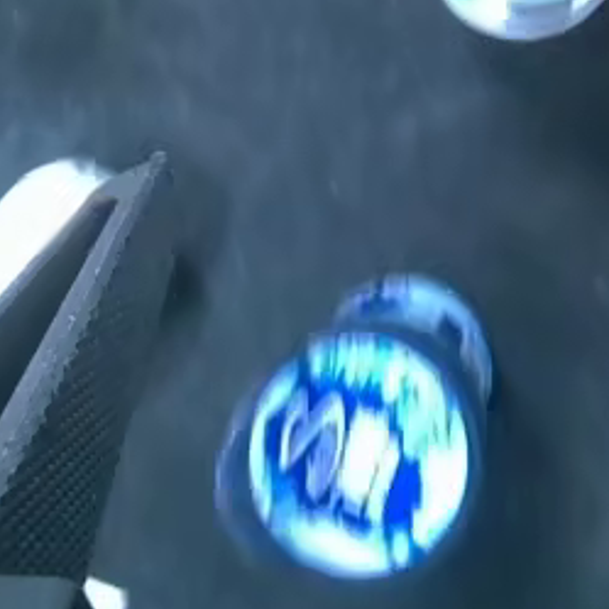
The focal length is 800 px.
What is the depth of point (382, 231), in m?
0.22
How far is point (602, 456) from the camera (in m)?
0.22
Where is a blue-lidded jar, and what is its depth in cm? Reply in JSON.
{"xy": [350, 465], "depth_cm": 14.7}
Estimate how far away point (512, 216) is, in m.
0.22
